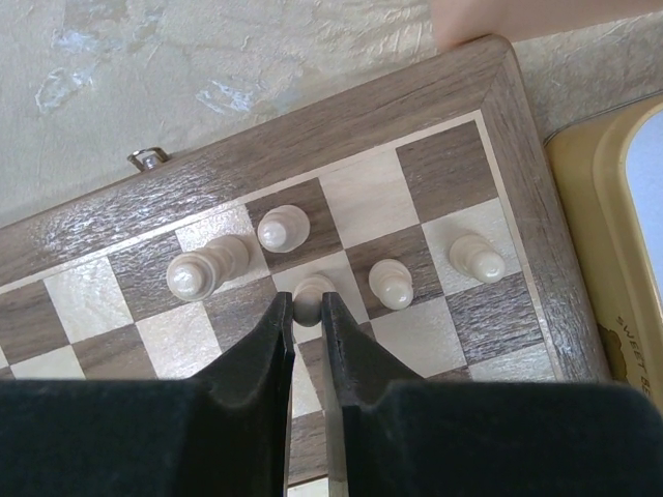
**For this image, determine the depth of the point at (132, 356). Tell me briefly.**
The camera sees the point at (132, 356) at a depth of 0.184 m.

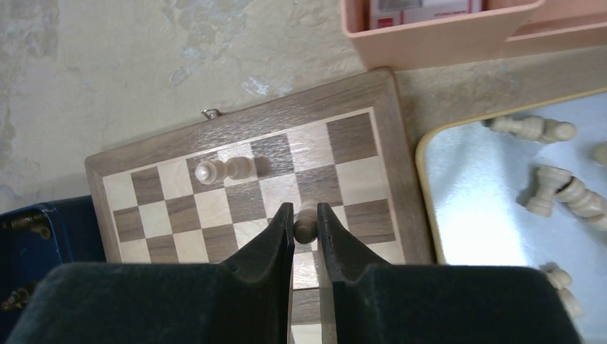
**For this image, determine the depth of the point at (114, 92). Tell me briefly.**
The camera sees the point at (114, 92) at a depth of 0.302 m.

